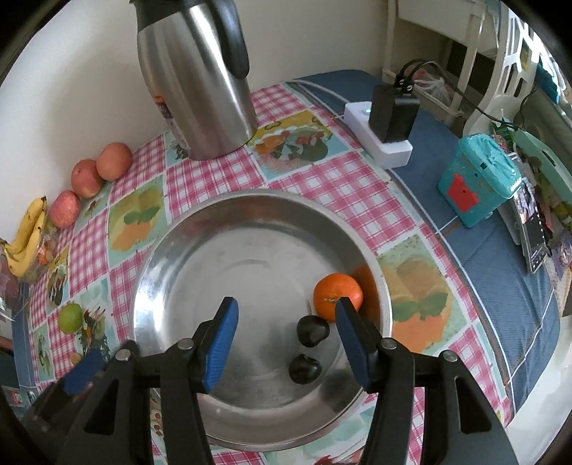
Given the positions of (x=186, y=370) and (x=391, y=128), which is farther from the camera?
(x=391, y=128)

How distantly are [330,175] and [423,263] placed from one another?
14.1 cm

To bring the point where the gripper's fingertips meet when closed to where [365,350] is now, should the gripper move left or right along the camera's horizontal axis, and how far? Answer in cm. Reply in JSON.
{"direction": "right", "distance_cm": 2.8}

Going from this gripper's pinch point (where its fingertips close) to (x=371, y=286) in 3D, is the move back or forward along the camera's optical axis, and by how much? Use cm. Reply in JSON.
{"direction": "forward", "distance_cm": 3.2}

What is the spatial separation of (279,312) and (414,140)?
300mm

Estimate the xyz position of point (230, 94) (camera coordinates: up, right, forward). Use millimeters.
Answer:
(183, -67, 213)

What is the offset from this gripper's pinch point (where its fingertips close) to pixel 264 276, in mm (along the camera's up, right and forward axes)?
(8, -21, 76)

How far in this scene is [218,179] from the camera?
0.258 metres

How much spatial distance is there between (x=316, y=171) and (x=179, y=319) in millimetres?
222

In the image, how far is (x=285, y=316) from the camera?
0.617 ft

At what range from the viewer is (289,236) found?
21.3 cm

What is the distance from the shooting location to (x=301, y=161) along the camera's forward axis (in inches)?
10.00

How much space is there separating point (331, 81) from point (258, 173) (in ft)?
0.951

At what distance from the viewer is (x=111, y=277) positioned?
0.741 ft

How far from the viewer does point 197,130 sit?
0.772 feet

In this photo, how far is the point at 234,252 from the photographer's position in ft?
0.710

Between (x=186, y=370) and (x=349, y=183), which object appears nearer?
(x=186, y=370)

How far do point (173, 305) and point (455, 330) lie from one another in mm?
288

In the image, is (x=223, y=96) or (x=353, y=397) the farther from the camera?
(x=223, y=96)

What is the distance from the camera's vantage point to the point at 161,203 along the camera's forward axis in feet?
0.840

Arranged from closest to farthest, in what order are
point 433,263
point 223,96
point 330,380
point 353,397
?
point 353,397, point 330,380, point 433,263, point 223,96

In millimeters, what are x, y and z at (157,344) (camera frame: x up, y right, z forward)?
(-97, -127, 175)

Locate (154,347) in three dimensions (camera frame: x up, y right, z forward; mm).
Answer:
(-100, -128, 171)

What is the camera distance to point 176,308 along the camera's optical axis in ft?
0.652

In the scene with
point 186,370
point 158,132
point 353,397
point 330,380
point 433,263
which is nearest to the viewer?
point 186,370

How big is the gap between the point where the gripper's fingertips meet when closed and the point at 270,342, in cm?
7.2

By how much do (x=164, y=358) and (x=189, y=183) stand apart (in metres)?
0.248
